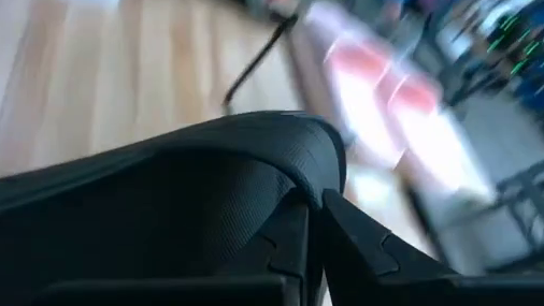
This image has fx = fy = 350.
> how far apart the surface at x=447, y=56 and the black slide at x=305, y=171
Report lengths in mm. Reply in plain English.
Approximately 3895 millimeters.
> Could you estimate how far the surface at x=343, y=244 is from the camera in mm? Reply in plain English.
74 millimeters from the camera.
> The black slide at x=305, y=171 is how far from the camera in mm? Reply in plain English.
The black slide at x=305, y=171 sits about 96 millimeters away.
